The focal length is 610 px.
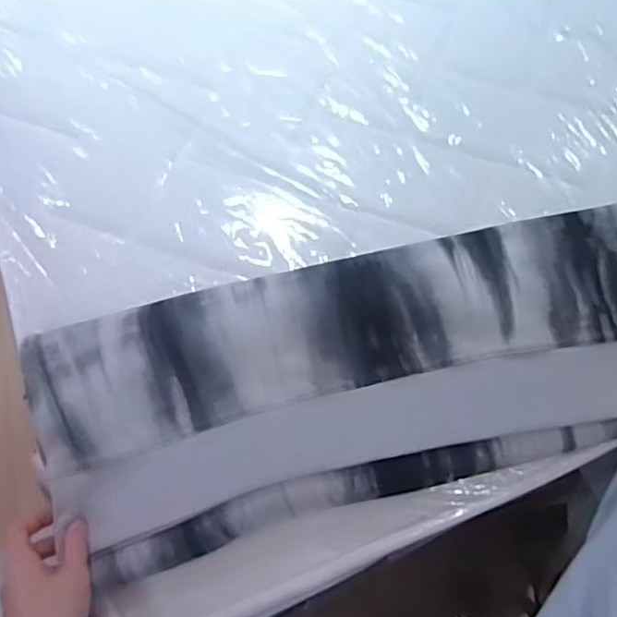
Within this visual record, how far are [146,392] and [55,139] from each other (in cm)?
33.3

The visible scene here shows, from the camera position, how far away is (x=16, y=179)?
66.0cm

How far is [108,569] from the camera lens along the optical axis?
491 mm

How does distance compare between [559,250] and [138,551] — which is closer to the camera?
[138,551]

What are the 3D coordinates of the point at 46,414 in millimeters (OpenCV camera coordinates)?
(-213, 85, 519)

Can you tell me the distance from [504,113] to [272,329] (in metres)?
0.376

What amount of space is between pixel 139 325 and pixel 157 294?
0.068m

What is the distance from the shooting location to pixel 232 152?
660mm

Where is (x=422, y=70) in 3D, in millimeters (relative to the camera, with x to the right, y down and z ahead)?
(133, -277, 693)

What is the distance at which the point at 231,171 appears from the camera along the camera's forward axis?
2.120 feet

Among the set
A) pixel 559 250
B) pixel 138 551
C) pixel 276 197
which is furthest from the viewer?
pixel 276 197

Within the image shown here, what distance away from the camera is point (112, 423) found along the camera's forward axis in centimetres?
51.4

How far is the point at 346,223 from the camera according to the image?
618 mm

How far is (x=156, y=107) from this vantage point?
0.695 m

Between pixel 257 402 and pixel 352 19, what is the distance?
48.8cm

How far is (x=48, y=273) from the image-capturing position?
61.3 centimetres

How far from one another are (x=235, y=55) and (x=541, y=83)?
363 mm

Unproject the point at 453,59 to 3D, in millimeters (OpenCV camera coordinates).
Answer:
(171, -294, 701)

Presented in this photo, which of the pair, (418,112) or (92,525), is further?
(418,112)

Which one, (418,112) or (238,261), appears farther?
(418,112)

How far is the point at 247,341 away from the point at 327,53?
0.383m

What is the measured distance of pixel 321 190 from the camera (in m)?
0.632

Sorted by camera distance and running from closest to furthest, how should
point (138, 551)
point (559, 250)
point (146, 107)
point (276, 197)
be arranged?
1. point (138, 551)
2. point (559, 250)
3. point (276, 197)
4. point (146, 107)
